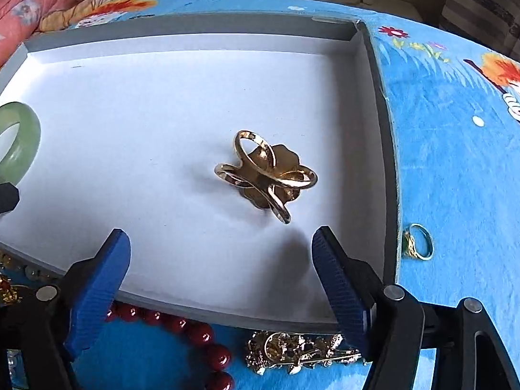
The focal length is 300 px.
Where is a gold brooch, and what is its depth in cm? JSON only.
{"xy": [270, 175], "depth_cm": 12.9}
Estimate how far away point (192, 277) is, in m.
0.124
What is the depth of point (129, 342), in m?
0.110
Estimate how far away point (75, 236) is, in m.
0.141
